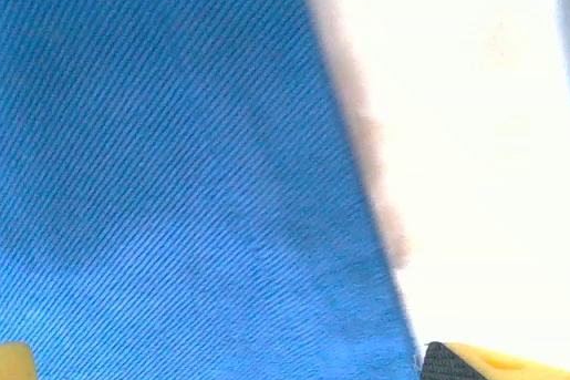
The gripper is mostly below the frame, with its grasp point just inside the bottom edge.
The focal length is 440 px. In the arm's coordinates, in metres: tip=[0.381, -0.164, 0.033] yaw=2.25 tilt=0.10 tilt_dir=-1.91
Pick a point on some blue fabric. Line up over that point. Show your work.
Blue fabric: pixel (120, 188)
Where the gripper would land: (235, 309)
Error right in the picture ≈ -0.026 m
Error up in the picture ≈ 0.034 m
Picture right, in the arm's axes = (cos(yaw), sin(yaw)) = (cos(2.25), sin(2.25)) = (-0.628, 0.778)
Picture up, in the arm's axes = (-sin(yaw), cos(yaw)) = (-0.778, -0.628)
Move = error right × picture right + error up × picture up = -0.026 × (-0.628, 0.778) + 0.034 × (-0.778, -0.628) = (-0.010, -0.042) m
New position = tip + move = (0.381, -0.164) + (-0.010, -0.042) = (0.371, -0.206) m
Length of the move = √((-0.010)² + (-0.042)²) = 0.043 m
Lined up before moving (within 0.02 m)? 0.043 ≥ 0.02, so no
